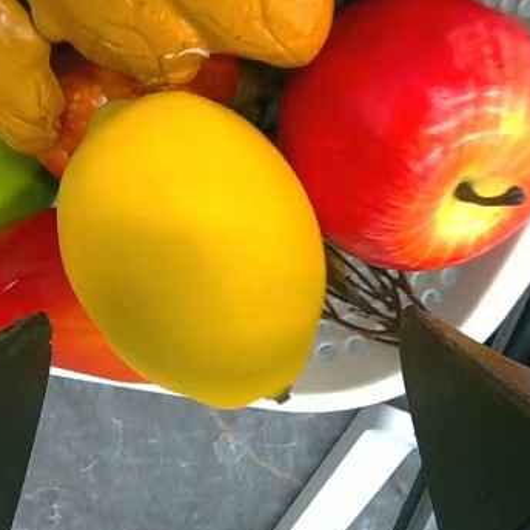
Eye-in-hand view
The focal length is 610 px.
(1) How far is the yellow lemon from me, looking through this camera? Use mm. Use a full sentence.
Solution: The yellow lemon sits 141 mm from the camera.
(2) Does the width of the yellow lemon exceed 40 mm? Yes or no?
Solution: Yes
